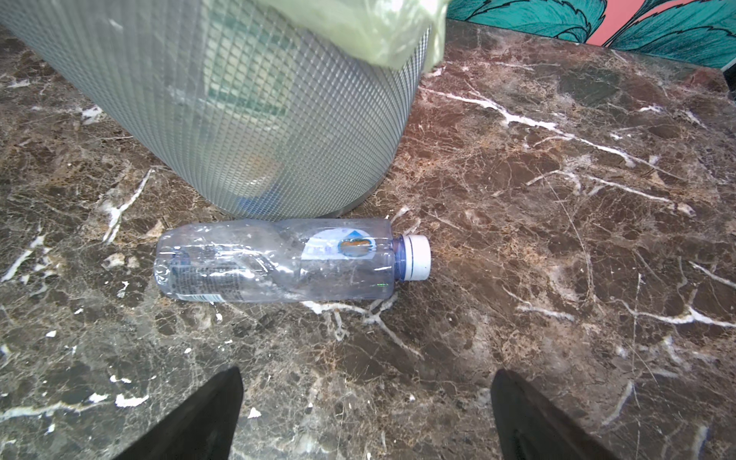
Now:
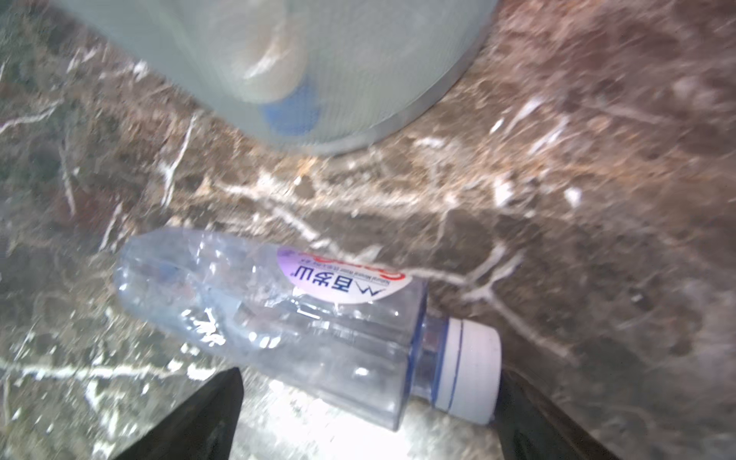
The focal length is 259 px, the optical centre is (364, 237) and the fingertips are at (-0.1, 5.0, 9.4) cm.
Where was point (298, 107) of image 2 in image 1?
[265, 201]
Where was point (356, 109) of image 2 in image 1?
[304, 207]
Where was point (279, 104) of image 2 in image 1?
[253, 198]
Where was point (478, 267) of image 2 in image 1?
[373, 302]
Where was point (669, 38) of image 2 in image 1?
[464, 189]
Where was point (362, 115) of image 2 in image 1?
[307, 210]
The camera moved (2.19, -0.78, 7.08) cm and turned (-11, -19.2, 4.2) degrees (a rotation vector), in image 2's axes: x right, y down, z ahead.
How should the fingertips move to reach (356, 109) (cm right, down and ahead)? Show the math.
Match in image 1: (304, 207)
Lens distortion: small, but non-square pixels can throw off triangulation
Estimated depth: about 12.4 cm
Right of the camera: about -0.4 cm
Down from the camera: about -5.7 cm
Offset = (right, down, depth) - fingertips = (-0.4, -5.7, 12.4) - (-0.1, 5.0, 9.4) = (-0.3, -10.7, 3.0) cm
Between the fingers? no
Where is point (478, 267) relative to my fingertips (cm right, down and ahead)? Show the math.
Match in image 1: (373, 302)
Lens distortion: small, but non-square pixels can throw off triangulation
Estimated depth: about 13.0 cm
Right of the camera = (x - centre x) * depth / focal length = (478 - 364) * 13.0 / 259 = 5.7 cm
Down from the camera = (y - centre y) * depth / focal length = (267 - 237) * 13.0 / 259 = 1.5 cm
Offset = (right, down, depth) - fingertips = (5.7, 1.5, 13.0) - (-0.1, 5.0, 9.4) = (5.8, -3.5, 3.6) cm
Between the fingers? no
